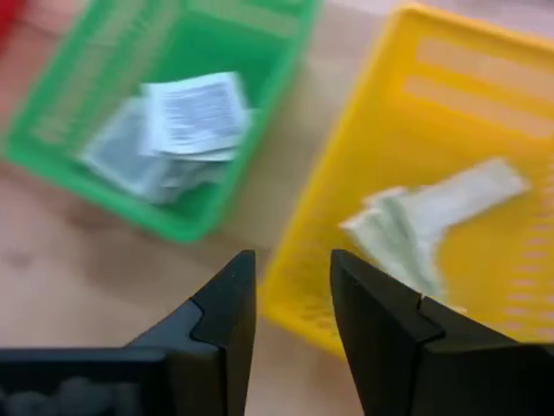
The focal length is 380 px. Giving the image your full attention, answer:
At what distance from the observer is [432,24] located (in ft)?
0.56

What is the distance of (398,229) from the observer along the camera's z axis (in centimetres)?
19.6

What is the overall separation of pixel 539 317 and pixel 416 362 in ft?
0.42

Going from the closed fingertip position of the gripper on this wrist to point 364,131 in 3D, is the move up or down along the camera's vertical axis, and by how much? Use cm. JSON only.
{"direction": "up", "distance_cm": 5.8}

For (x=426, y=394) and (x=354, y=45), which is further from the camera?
(x=354, y=45)

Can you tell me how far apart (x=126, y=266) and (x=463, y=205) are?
0.18 m

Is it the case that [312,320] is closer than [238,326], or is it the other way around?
[238,326]

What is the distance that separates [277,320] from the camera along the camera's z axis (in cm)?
14.0

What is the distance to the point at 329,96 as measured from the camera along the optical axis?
22.6 centimetres

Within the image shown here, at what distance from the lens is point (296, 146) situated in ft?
0.72

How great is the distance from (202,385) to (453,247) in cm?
18.2

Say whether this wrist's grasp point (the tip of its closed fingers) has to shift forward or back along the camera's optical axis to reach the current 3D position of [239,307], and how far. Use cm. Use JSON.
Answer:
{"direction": "back", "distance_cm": 3.8}

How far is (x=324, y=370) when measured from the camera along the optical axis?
0.19 metres

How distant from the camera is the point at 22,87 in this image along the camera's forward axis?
24.9 cm

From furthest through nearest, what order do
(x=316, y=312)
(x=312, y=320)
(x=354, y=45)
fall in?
1. (x=354, y=45)
2. (x=316, y=312)
3. (x=312, y=320)

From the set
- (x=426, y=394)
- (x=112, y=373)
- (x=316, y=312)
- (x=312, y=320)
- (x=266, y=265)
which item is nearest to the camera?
(x=112, y=373)

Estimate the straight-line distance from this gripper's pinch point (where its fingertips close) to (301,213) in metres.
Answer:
0.04

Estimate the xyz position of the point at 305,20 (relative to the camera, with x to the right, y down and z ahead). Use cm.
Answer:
(1.3, -8.6, 17.3)

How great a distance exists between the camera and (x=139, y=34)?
0.22 m

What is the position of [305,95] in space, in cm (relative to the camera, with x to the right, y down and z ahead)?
(1.7, -6.8, 22.7)

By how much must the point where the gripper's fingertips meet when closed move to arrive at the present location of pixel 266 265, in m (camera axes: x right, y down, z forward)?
(-0.013, 0.012, 0.093)

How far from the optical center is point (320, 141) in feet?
0.72

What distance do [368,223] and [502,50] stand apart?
0.10 m

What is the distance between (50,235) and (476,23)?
0.812 feet

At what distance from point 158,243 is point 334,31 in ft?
0.55

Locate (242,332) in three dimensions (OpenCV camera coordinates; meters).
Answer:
(-0.007, 0.025, 0.075)

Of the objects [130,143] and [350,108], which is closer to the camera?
[350,108]
